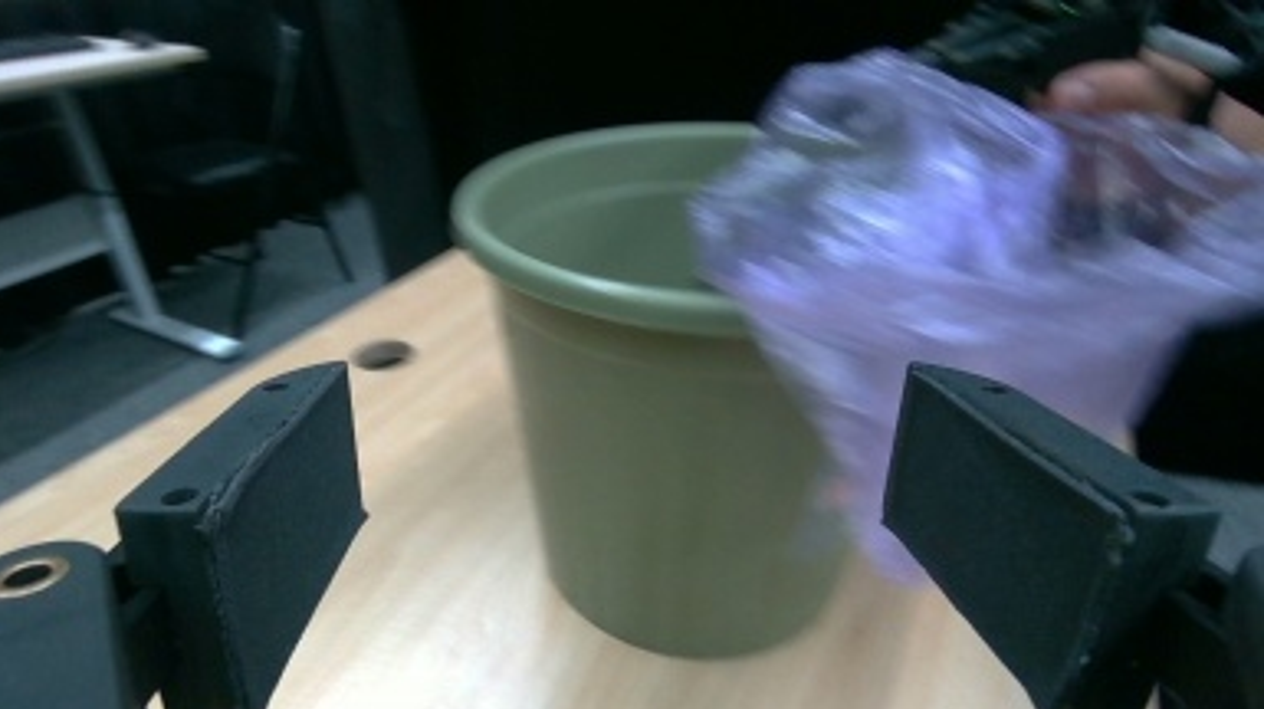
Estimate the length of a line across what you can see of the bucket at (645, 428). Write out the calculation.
Real span ≈ 26.8 cm
Edge pixels: (593, 133), (713, 658)
Apparent span = √((713 − 593)² + (658 − 133)²) = 539 px
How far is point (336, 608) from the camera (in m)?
0.367
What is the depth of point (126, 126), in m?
2.005
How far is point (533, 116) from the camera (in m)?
1.383
